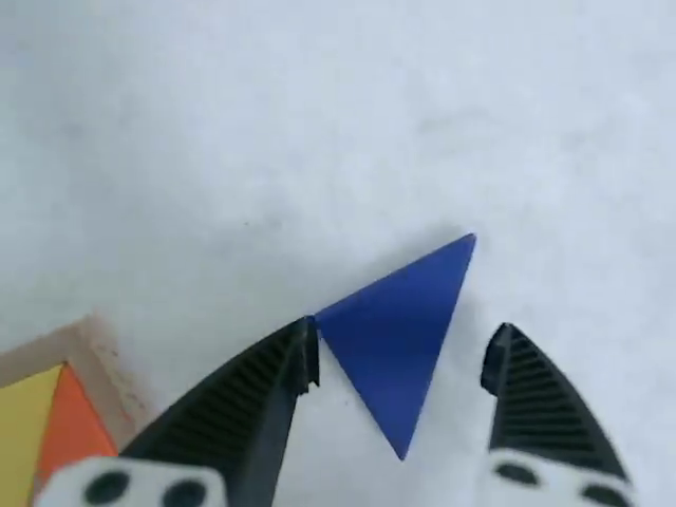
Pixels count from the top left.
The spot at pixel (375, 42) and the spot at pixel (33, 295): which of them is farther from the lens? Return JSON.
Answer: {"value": "spot at pixel (33, 295)"}
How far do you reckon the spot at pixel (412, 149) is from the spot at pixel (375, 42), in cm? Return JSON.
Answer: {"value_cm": 3.0}
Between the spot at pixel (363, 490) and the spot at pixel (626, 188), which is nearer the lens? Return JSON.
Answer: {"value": "spot at pixel (626, 188)"}
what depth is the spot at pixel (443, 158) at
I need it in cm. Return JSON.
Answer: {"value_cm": 13.3}
